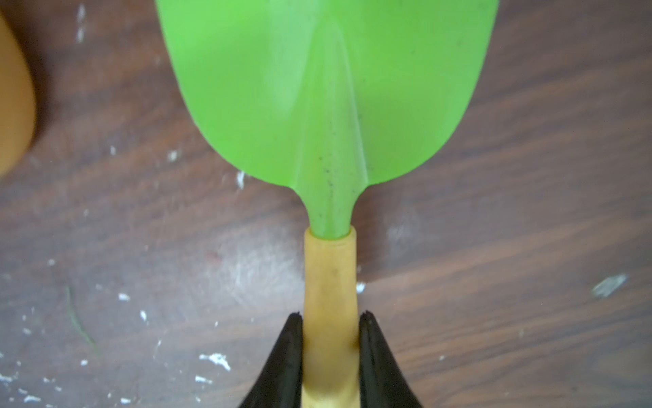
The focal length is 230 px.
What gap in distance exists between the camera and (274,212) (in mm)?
100

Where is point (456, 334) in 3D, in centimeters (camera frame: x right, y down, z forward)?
(7.0, 6.6, 12.1)

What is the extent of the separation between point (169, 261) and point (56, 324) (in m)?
0.081

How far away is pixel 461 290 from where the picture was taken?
0.112 meters

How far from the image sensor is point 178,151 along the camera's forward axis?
0.301 ft

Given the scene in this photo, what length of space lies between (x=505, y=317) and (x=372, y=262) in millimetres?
77

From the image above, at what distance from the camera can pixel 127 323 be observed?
0.122 metres

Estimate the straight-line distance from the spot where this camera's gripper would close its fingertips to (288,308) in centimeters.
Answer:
2.9

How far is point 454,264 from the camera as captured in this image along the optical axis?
10.7 centimetres

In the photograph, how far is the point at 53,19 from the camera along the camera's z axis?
0.078 meters

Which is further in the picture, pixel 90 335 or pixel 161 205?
pixel 90 335

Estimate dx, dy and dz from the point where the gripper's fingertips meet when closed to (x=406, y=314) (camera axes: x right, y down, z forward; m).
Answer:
(0.041, 0.004, 0.022)

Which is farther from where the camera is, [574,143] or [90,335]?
[90,335]

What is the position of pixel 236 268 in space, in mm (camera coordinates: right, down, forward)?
(-42, 30, 109)

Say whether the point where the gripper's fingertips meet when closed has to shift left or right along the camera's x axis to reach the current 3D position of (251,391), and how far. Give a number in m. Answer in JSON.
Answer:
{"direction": "left", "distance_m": 0.018}

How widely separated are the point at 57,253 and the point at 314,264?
130 millimetres

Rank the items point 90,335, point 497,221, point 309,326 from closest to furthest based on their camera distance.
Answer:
point 309,326, point 497,221, point 90,335

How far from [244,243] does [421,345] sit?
0.107 metres

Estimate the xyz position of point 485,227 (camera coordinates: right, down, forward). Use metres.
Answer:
(0.070, 0.011, 0.100)

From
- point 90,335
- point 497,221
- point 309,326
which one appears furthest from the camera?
point 90,335

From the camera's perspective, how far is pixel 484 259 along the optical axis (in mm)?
106

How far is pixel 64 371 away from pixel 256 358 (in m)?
0.117

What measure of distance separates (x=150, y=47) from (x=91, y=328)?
0.140 metres

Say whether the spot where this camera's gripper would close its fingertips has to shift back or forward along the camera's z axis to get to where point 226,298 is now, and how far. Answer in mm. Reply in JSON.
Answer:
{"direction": "forward", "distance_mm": 20}

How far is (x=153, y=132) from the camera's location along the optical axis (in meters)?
0.090

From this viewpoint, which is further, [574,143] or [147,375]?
[147,375]

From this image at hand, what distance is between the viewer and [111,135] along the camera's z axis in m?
0.090
